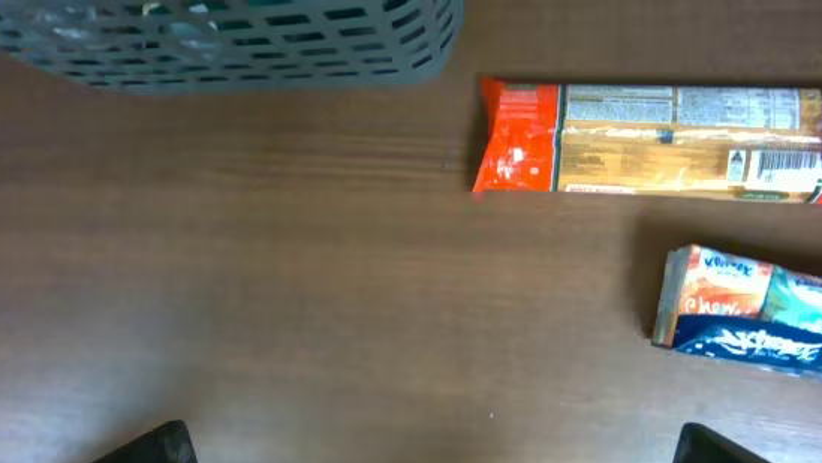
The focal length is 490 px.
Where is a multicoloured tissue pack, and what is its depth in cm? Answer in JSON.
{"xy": [747, 312], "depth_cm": 30.9}
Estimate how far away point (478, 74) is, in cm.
40.9
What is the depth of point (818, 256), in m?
0.360
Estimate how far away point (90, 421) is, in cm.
44.9
